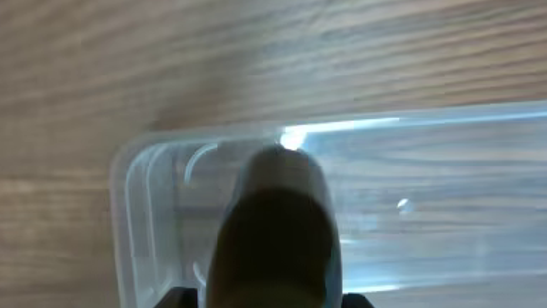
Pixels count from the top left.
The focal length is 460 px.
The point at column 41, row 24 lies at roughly 27.8 centimetres from the camera.
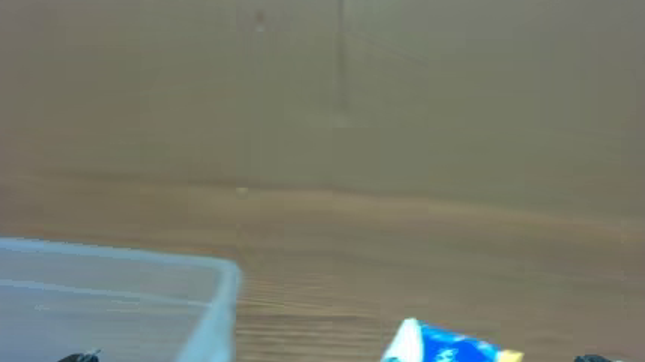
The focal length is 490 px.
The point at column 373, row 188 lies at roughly 64.0 centimetres from the camera.
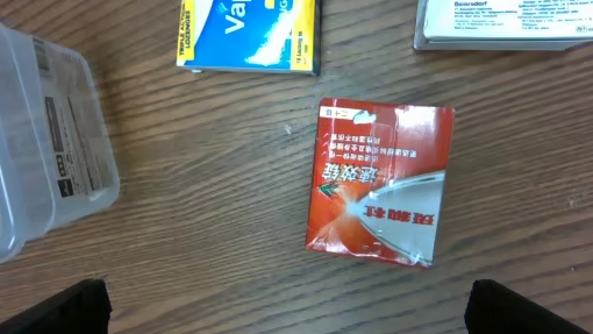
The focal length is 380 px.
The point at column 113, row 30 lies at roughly 25.2 centimetres from the camera.
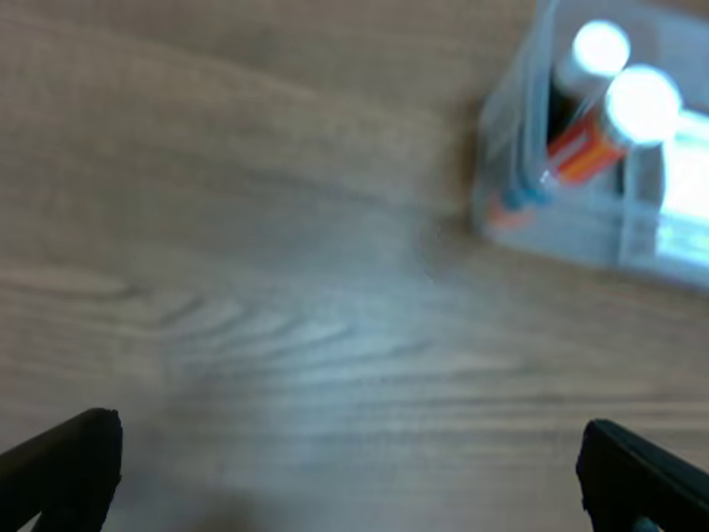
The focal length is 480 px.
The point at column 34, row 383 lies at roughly 25.6 centimetres from the camera.
